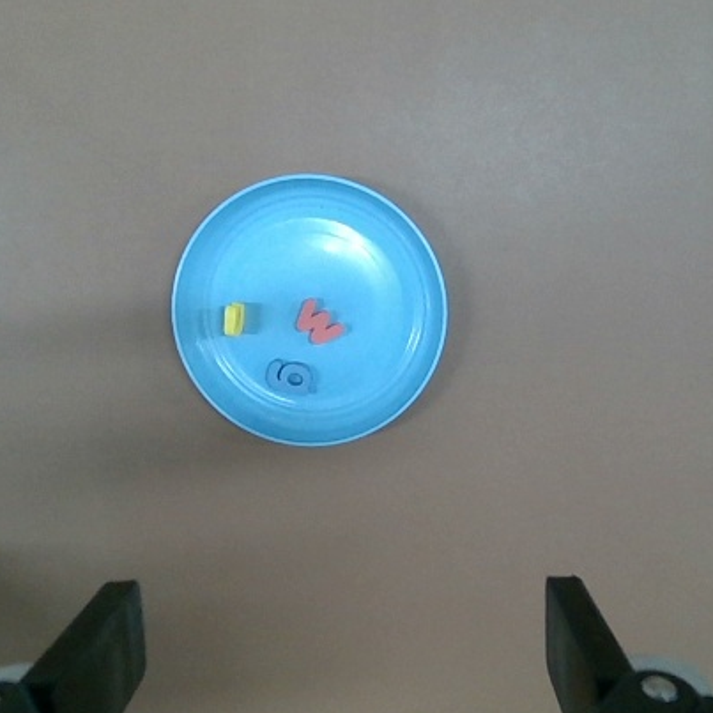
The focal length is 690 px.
Input: Need the left-right offset of the blue plate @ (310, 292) wrt the fingertips.
Output: Best guess: 1.8 inches to the left.
Input: camera view, up or down, to get the fingers pointed at the blue plate
Output: Move up in the image.
Input: how far do the fingers have to go forward to get to the blue plate
Output: The blue plate is 13.8 inches ahead.
